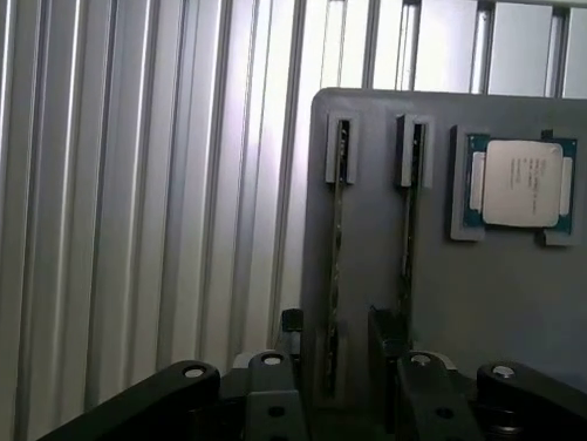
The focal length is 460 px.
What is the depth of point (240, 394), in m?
0.099
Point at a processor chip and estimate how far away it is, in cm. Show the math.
Pixel: (524, 169)
Opposite edges: (522, 227), (527, 141)
Span in pixels = sqrt((527 - 522)**2 + (227 - 141)**2) = 86 px
Physical span ~ 4.2 cm
Distance = focal length * physical span / span in pixels = 460 * 4.2 / 86 = 22.5 cm
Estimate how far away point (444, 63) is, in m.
0.244
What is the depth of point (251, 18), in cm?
25.1
